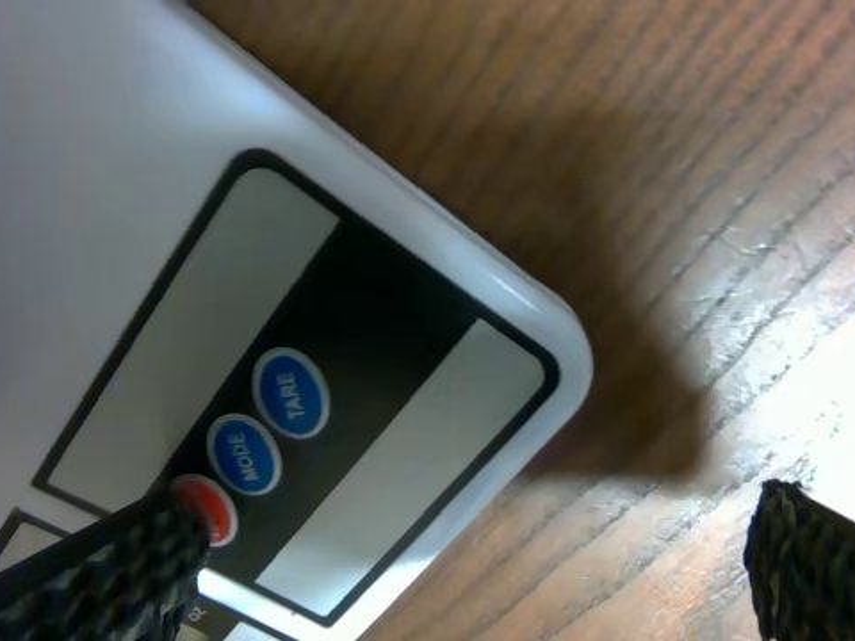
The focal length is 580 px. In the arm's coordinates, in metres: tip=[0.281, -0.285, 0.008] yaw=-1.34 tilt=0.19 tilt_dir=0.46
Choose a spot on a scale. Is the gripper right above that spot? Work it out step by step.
Scale: pixel (236, 330)
Going straight down, the gripper lands at: (475, 521)
Error right in the image ≈ -0.034 m
Error up in the image ≈ 0.035 m
Image right, in the arm's axes = (cos(yaw), sin(yaw)) = (cos(-1.34), sin(-1.34)) = (0.229, -0.973)
Image up, in the arm's axes = (-sin(yaw), cos(yaw)) = (0.973, 0.229)
Move = error right * image right + error up * image up = -0.034 * (0.229, -0.973) + 0.035 * (0.973, 0.229) = (0.026, 0.041) m
New position = tip + move = (0.281, -0.285) + (0.026, 0.041) = (0.307, -0.244) m
Length of the move = sqrt(0.026^2 + 0.041^2) = 0.049 m
Lined up (within 0.02 m)? 0.049 >= 0.02, so no
